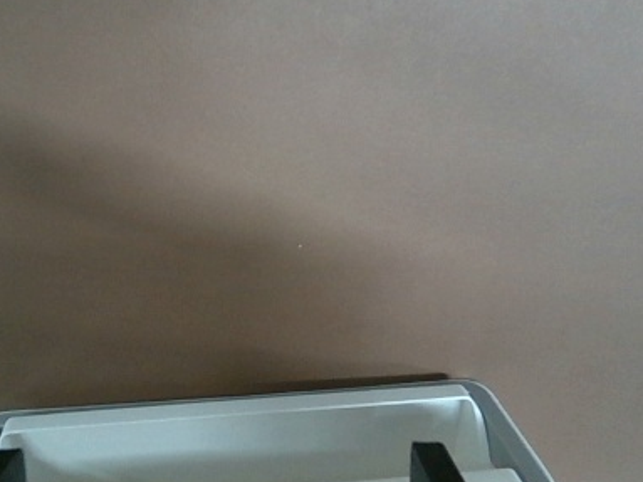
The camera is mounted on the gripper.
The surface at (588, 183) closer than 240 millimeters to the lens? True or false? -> false
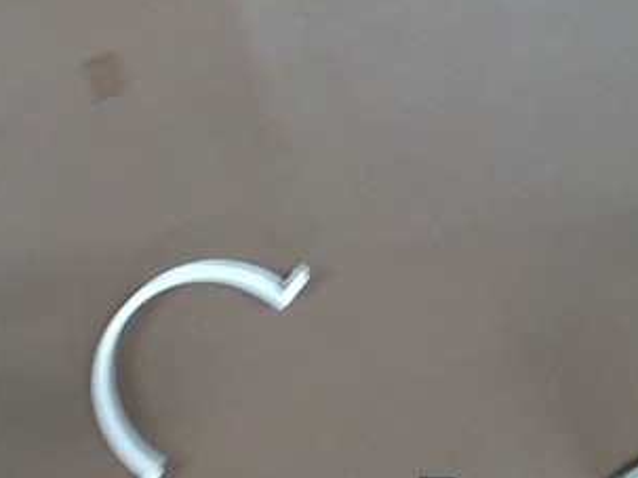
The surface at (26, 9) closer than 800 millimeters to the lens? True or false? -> true
